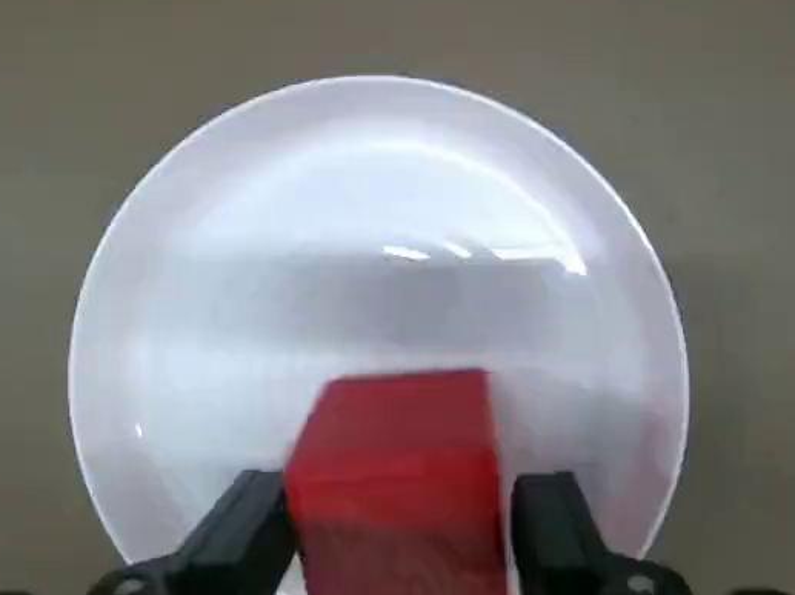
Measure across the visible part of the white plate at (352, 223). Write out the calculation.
True size ~ 18.2 cm
Edge pixels: (74, 321), (677, 312)
Size in the image = sqrt((677 - 74)**2 + (321 - 312)**2) = 603 px
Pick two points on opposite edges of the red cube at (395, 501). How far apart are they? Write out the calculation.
True size ~ 4.6 cm
Edge pixels: (289, 509), (498, 495)
Size in the image = sqrt((498 - 289)**2 + (509 - 495)**2) = 209 px
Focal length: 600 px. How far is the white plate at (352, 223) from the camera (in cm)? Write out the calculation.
Distance = focal length * true size / size in the image = 600 * 18.2 / 603 = 18.1 cm
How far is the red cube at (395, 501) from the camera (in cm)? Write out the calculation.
Distance = focal length * true size / size in the image = 600 * 4.6 / 209 = 13.2 cm
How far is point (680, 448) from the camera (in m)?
0.167
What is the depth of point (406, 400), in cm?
16.5
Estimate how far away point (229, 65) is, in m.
0.190
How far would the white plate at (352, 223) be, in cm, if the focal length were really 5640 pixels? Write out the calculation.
Distance = focal length * true size / size in the image = 5640 * 18.2 / 603 = 170.2 cm
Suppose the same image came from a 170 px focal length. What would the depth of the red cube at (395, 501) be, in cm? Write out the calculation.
Distance = focal length * true size / size in the image = 170 * 4.6 / 209 = 3.7 cm
